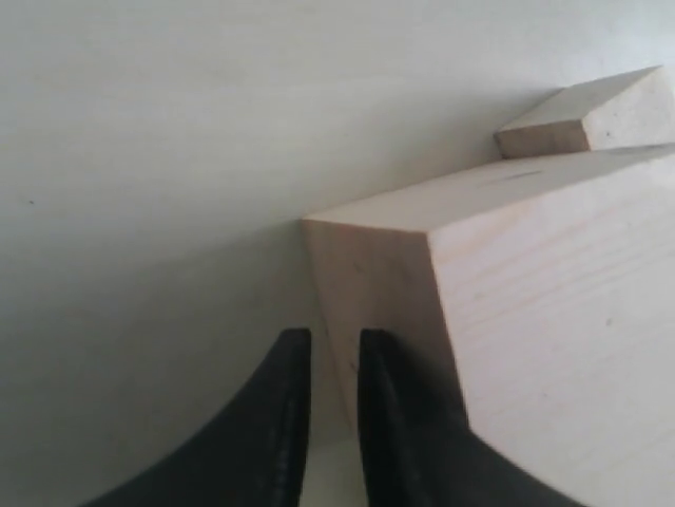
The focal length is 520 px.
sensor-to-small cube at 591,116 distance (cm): 15.8
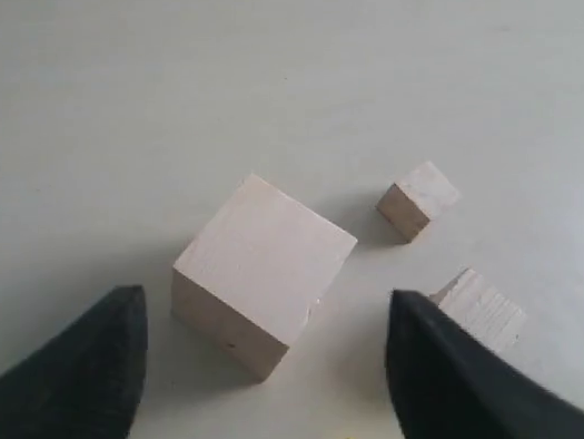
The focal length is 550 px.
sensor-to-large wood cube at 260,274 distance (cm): 30.9
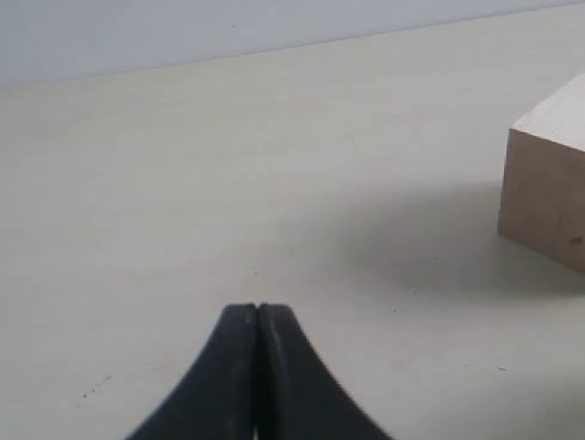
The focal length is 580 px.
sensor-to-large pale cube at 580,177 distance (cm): 32.2
